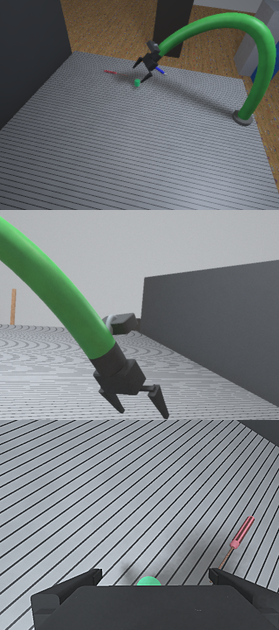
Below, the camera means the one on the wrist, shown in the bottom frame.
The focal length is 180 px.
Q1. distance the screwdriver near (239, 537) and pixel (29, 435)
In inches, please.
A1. About 14.5 in.

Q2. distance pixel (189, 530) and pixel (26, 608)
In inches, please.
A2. About 8.9 in.

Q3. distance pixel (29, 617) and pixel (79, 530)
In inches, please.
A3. About 4.4 in.

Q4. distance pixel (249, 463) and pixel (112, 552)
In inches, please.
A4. About 13.6 in.

